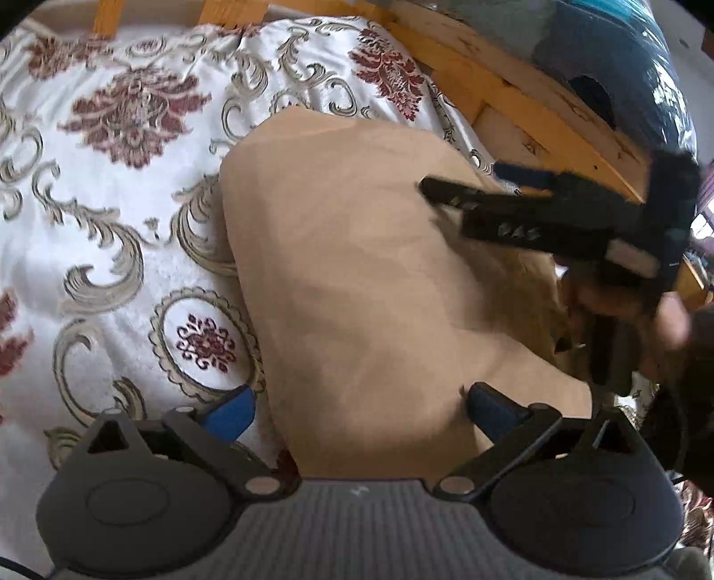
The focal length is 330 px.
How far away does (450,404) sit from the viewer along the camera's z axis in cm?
13.2

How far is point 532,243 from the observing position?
0.156 meters

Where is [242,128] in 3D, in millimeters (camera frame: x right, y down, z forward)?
(-133, -203, 315)

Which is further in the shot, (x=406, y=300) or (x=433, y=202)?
(x=433, y=202)

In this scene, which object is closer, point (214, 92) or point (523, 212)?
point (523, 212)

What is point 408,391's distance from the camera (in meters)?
0.131

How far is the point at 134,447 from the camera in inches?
2.55

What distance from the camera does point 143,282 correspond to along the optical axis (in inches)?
6.82

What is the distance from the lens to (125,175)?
8.50 inches

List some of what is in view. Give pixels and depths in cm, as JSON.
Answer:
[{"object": "patterned bedspread", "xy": [111, 200], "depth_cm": 19.7}, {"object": "tan garment", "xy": [366, 267], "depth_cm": 15.4}, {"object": "orange wooden bed rail", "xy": [512, 103], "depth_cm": 41.9}]

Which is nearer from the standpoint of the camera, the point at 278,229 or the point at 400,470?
the point at 400,470

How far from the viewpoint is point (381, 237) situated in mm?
165

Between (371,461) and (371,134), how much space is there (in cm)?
20.3

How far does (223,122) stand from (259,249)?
0.806 ft

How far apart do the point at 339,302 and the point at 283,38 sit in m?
0.487

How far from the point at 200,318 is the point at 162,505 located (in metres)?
0.152

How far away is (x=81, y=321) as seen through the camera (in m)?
0.135

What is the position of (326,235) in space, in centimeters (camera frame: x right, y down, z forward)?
(-1.7, -3.6, 15.9)
